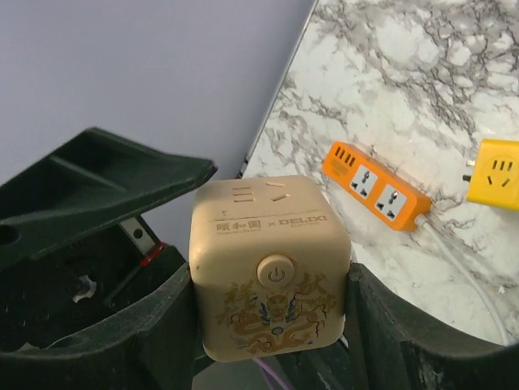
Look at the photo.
**Question:** Would an on-camera flash light the beige cube adapter at pixel (269, 247) less strongly than the orange power strip? Format: JSON
**Answer:** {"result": "no"}

**Question:** With x increasing to the right across the image, is the x-coordinate of the beige cube adapter at pixel (269, 247) greater than that of the orange power strip? Format: JSON
**Answer:** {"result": "no"}

**Question:** To correct an aim that landed on the beige cube adapter at pixel (269, 247) when the orange power strip was the target, which way in the image should it move, left or right? Format: JSON
**Answer:** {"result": "right"}

**Question:** Tearing strips off a print of this image starting at its bottom, which of the yellow cube adapter at pixel (518, 177) or the beige cube adapter at pixel (269, 247) is torn away first? Format: JSON
**Answer:** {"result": "the beige cube adapter"}

**Question:** Sliding a ruler held flat across the picture from its bottom edge upward, which of the yellow cube adapter at pixel (518, 177) or the beige cube adapter at pixel (269, 247) does the ruler reach first? Format: JSON
**Answer:** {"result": "the beige cube adapter"}

**Question:** Seen through the front of a slide of this image, which side holds the yellow cube adapter at pixel (518, 177), right or left? Format: JSON
**Answer:** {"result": "right"}

